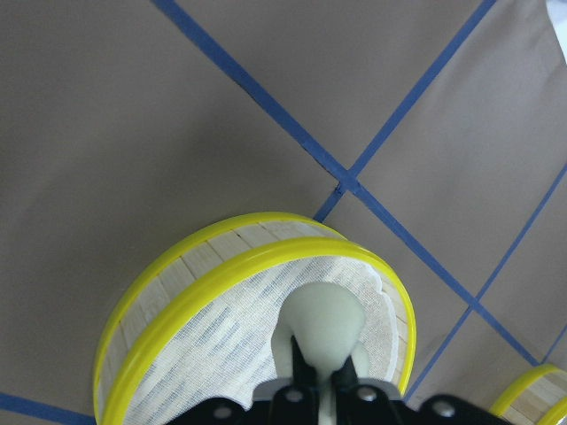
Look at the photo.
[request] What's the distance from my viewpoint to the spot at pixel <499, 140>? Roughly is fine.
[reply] 38 cm, roughly.
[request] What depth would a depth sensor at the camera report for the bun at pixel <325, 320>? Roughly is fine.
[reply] 15 cm from the camera.
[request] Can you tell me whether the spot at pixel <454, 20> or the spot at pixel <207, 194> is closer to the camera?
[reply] The spot at pixel <207, 194> is nearer.
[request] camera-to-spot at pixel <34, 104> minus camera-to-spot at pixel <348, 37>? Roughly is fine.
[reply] Close to -7 cm.
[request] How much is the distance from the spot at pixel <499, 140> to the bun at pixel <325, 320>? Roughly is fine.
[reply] About 32 cm.
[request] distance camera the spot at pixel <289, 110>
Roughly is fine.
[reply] Roughly 27 cm.
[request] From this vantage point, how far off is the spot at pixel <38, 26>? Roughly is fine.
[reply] The camera is 19 cm from the spot at pixel <38, 26>.
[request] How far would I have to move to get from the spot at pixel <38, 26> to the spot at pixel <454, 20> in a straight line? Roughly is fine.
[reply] They're about 28 cm apart.
